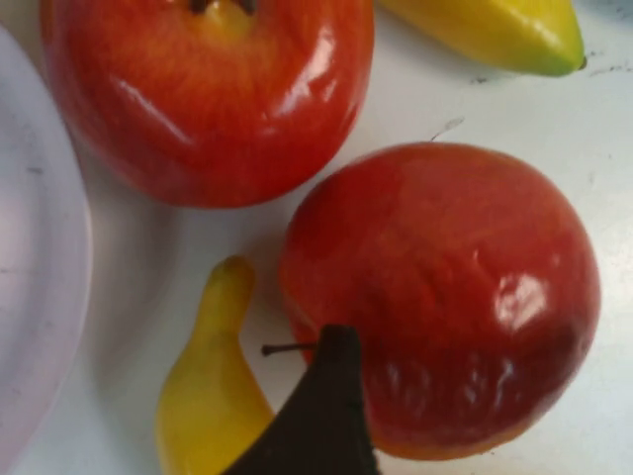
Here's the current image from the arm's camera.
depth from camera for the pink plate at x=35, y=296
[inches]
7.2 inches.
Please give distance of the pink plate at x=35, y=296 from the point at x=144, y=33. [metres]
0.100 metres.
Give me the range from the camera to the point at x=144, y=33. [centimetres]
12.1 centimetres.
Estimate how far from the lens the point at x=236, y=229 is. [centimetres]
19.7 centimetres.
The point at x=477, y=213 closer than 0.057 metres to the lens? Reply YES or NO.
NO.
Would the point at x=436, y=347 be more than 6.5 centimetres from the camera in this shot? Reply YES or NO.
YES.
